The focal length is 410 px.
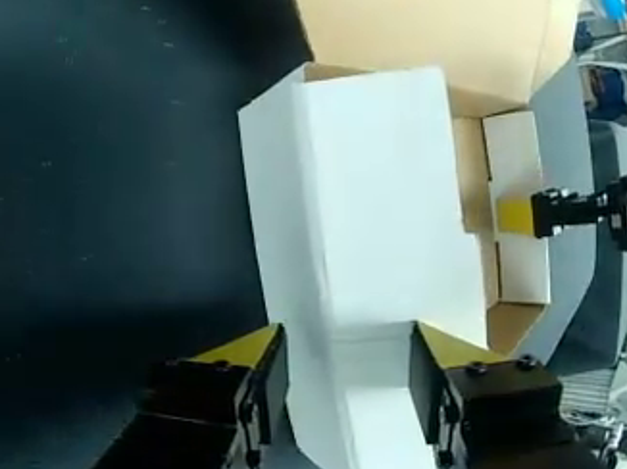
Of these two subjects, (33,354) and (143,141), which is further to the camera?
(143,141)

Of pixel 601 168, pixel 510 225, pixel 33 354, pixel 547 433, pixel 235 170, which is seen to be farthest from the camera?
pixel 601 168

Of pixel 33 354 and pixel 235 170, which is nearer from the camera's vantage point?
pixel 33 354

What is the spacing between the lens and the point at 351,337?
4.57 inches

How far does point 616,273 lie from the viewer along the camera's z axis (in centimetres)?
89.5

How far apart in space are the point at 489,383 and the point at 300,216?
6.7cm

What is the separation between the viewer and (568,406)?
5.003 ft

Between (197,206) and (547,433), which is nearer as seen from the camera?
(547,433)

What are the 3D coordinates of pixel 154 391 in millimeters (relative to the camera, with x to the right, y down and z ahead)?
(-36, 36, 81)

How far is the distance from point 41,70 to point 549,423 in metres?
0.16

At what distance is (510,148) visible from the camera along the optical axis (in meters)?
0.25

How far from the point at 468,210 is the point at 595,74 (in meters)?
4.14

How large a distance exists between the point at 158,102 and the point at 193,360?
0.266 feet

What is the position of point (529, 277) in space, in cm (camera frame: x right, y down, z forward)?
(15.1, 3.4, 25.6)

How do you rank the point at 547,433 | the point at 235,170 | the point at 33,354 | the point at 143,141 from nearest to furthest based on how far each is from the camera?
the point at 547,433, the point at 33,354, the point at 143,141, the point at 235,170

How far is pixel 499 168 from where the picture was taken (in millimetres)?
256

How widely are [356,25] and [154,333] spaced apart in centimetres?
11.7

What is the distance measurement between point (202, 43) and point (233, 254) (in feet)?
0.25

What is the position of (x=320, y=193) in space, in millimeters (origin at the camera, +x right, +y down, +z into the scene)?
(2, -11, 110)

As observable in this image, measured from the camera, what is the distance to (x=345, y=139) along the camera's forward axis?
109mm

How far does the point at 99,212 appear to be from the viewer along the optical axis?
0.11m

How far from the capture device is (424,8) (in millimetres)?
127

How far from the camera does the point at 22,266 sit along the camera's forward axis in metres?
0.10
